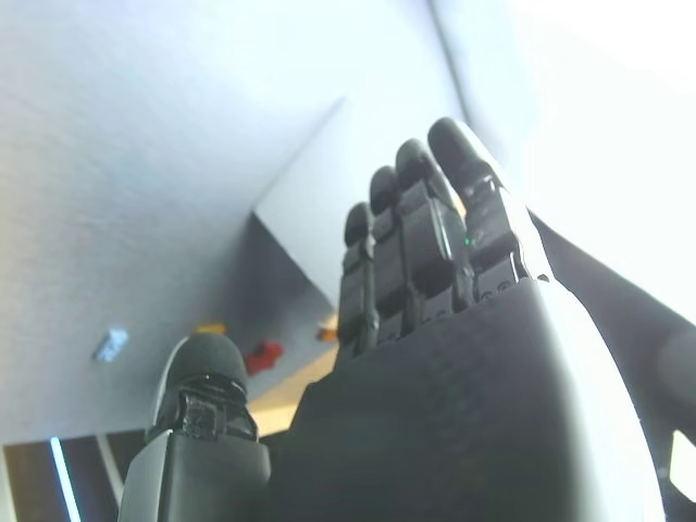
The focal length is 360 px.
Please tell me the depth of the spot at (373, 135) as seen from the camera.
(a) 7.4 centimeters
(b) 32.2 centimeters
(c) 15.5 centimeters
Answer: b
Please tell me the depth of the spot at (318, 257) as seen from the camera.
(a) 17.3 centimeters
(b) 30.5 centimeters
Answer: b
Please tell me the depth of the spot at (324, 274) as seen from the camera.
(a) 9.1 centimeters
(b) 16.5 centimeters
(c) 29.8 centimeters
Answer: c
